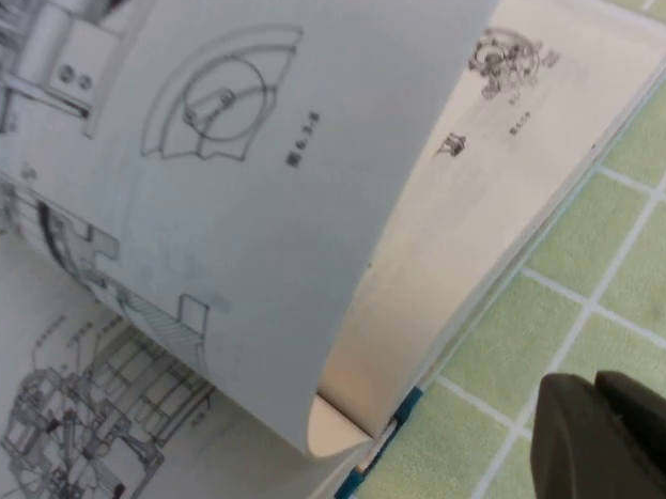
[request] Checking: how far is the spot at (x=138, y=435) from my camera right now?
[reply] About 22.0 centimeters.
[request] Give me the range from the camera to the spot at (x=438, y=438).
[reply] The camera is 22.7 centimeters from the spot at (x=438, y=438).
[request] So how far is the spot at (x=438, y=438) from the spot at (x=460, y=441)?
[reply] Somewhere around 0.7 centimeters.
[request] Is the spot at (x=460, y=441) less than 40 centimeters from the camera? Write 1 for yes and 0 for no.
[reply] 1
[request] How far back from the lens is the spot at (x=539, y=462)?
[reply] Roughly 11.0 centimeters from the viewpoint.
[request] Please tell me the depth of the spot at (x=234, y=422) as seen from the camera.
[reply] About 21.7 centimeters from the camera.
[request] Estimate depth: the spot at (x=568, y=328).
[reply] About 23.7 centimeters.
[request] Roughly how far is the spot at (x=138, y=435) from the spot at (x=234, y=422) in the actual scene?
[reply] Close to 3.4 centimeters.
